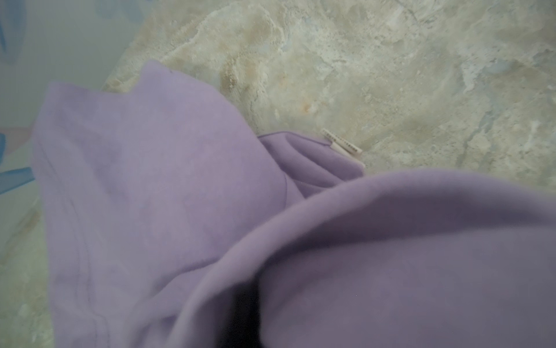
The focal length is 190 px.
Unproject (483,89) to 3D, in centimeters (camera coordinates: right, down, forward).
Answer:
(15.3, -6.0, 14.1)

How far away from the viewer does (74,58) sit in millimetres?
172

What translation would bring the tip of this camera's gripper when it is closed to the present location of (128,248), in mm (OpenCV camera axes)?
(-86, -12, 21)

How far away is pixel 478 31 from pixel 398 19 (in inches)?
2.40

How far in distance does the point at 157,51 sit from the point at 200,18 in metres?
0.042

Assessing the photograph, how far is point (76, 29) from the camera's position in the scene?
0.166m

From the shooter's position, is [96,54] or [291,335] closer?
[291,335]

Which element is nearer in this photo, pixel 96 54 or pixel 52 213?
pixel 52 213

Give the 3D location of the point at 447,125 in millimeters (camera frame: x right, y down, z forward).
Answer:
(122, -35, 137)

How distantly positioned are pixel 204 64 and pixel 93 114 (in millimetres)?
85

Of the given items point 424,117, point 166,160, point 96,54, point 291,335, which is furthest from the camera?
point 96,54

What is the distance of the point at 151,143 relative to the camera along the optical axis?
12.4cm

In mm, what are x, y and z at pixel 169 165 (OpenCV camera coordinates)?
(-62, -7, 117)

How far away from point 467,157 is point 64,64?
324 mm

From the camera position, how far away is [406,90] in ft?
0.467

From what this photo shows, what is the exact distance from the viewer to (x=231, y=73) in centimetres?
14.7

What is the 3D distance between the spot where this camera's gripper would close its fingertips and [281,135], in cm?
8.6

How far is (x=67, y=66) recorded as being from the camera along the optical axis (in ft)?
0.556

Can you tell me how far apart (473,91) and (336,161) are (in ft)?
0.383

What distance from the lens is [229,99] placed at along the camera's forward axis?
143mm

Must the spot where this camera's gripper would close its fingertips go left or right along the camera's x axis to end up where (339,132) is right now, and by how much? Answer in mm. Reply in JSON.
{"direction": "right", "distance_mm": 47}

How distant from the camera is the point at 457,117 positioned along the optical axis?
0.138 meters

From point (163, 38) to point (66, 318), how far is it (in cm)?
18.8

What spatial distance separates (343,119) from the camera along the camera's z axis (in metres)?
0.139

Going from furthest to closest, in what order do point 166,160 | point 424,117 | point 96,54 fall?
point 96,54
point 424,117
point 166,160

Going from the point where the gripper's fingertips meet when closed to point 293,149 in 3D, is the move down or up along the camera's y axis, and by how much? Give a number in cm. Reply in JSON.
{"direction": "up", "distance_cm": 6.8}
